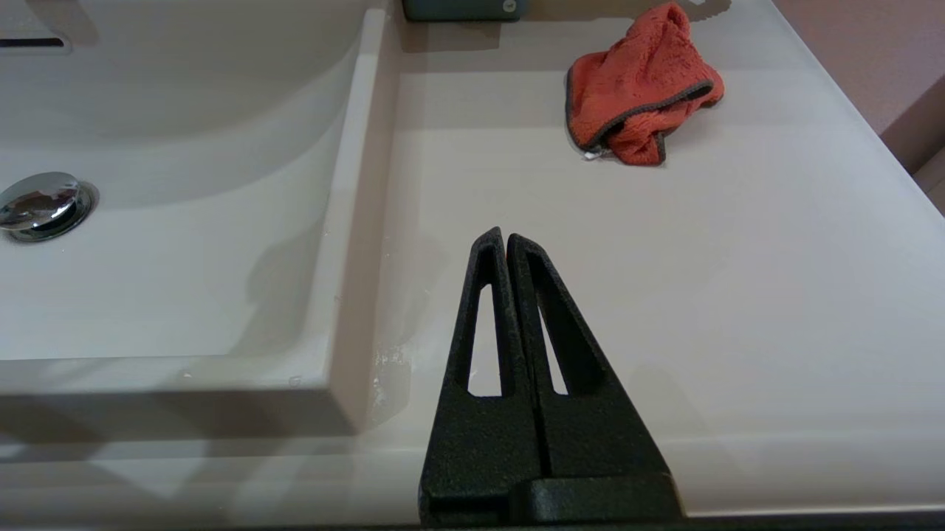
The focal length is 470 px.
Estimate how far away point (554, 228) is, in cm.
30.8
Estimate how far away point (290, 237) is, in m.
0.332
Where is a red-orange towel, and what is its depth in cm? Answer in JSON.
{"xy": [641, 84], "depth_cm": 34.2}
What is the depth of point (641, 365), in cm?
25.3
